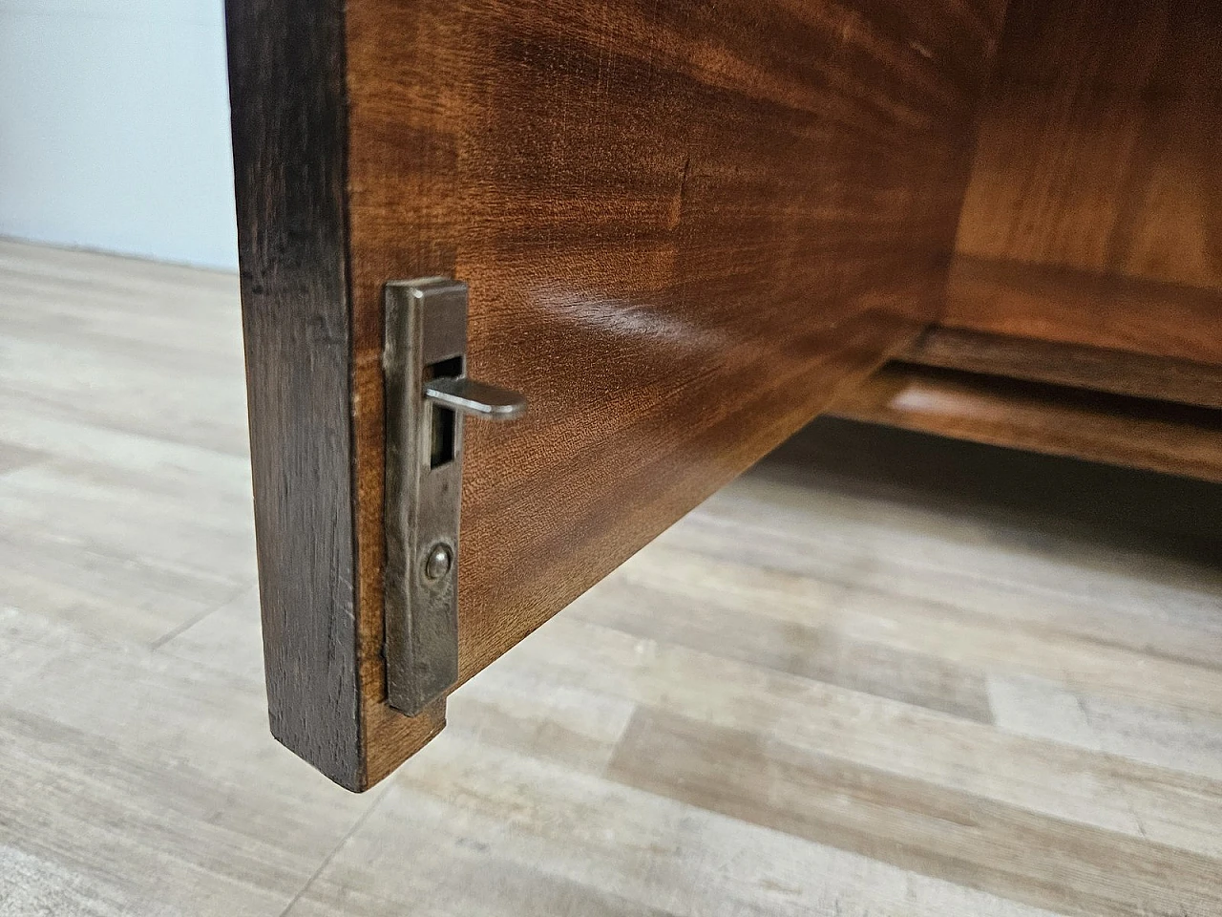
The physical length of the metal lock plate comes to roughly 0.07 m.
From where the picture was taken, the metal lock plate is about 0.21 m away.
